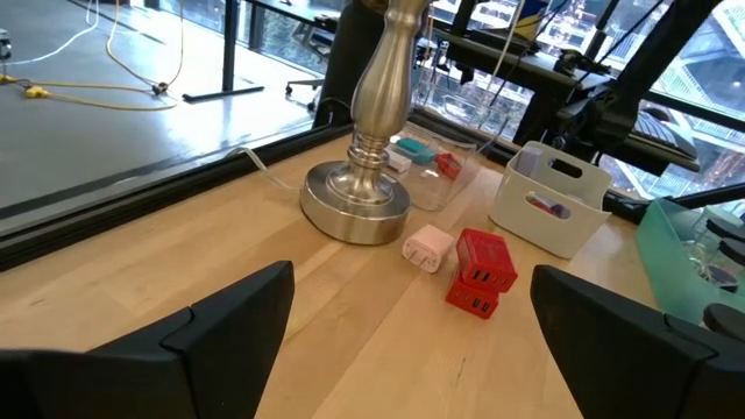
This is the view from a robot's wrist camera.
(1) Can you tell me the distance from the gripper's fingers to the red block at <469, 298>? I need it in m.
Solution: 0.269 metres.
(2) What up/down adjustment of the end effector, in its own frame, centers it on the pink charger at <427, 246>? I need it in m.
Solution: 0.111 metres down.
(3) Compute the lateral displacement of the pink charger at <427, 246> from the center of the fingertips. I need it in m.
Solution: 0.043 metres right.
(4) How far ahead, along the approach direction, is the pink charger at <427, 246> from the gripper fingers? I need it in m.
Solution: 0.263 metres.
